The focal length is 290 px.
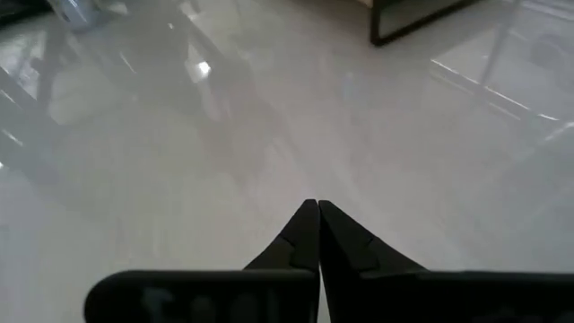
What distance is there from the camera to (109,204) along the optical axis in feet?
0.624

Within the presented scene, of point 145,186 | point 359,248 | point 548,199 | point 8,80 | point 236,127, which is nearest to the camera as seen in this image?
point 359,248

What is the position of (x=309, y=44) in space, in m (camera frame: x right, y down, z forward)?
(0.018, -0.115, 0.281)

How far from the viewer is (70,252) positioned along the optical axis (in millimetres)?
170

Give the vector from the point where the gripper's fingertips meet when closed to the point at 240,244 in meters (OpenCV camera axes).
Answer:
(-0.038, 0.025, 0.047)

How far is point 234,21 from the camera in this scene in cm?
33.9

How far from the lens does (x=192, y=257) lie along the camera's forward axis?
0.156m

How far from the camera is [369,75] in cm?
23.5

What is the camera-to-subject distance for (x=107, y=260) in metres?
0.163

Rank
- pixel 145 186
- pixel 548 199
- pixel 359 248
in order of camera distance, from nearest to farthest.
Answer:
pixel 359 248 < pixel 548 199 < pixel 145 186

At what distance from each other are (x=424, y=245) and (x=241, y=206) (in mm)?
101

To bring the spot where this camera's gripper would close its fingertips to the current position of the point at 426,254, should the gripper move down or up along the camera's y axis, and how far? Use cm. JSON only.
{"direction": "down", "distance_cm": 2.5}

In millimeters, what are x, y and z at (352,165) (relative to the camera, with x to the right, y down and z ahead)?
(38, 1, 180)

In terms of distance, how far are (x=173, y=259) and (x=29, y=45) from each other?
0.428 meters

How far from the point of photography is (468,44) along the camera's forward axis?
243 millimetres

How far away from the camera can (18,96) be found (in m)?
0.304

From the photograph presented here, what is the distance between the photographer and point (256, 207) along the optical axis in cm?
17.1

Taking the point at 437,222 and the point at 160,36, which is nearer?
the point at 437,222

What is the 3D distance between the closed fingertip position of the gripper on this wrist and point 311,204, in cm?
0.9

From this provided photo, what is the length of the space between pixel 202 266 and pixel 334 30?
0.249m

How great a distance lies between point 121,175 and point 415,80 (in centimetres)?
23.0

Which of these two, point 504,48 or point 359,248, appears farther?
point 504,48

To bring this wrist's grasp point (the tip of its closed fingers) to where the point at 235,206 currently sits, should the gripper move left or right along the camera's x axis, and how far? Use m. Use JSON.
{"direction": "left", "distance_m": 0.044}

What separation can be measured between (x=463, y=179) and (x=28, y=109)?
0.382 m

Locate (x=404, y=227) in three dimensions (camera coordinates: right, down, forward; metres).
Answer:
(0.058, 0.033, 0.148)

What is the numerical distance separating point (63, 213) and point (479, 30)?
358 mm

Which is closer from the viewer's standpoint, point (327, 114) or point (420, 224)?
point (420, 224)
